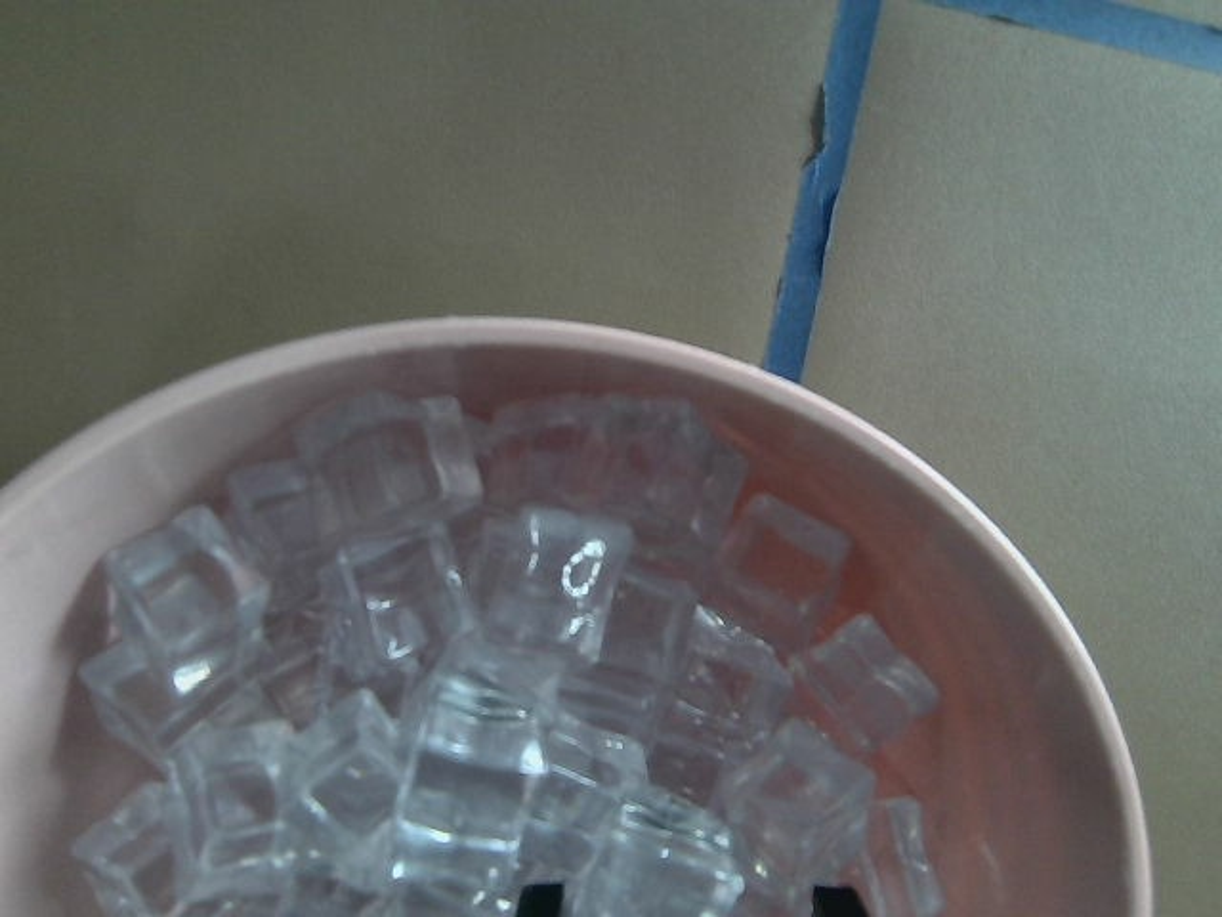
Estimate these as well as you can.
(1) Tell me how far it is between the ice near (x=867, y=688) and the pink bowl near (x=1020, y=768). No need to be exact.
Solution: around 32 mm
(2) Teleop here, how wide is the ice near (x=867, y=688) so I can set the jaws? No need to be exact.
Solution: around 22 mm
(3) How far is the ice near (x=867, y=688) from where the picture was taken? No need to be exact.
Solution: around 179 mm
